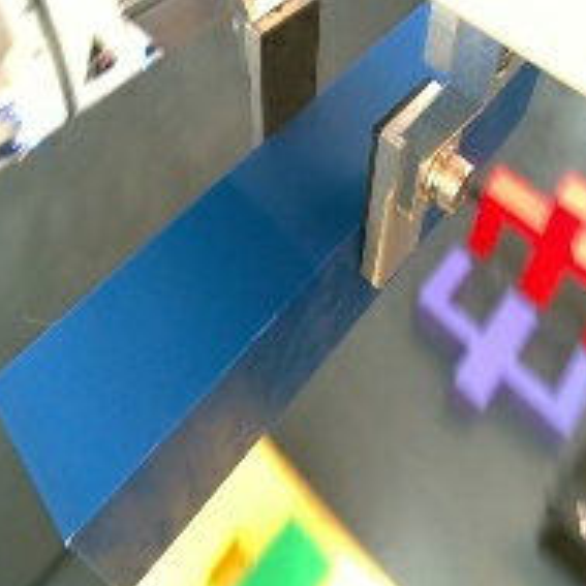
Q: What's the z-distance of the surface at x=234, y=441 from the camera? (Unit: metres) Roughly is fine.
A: About 0.14 metres.
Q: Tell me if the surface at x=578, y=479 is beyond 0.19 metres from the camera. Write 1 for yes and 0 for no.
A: 1
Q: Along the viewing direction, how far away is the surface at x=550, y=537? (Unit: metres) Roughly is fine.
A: About 0.37 metres.
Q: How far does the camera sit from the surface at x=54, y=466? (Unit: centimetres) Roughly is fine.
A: About 11 centimetres.
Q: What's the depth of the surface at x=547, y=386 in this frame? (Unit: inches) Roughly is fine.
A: About 18 inches.
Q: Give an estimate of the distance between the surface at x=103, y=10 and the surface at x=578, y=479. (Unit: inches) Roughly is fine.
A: About 22 inches.
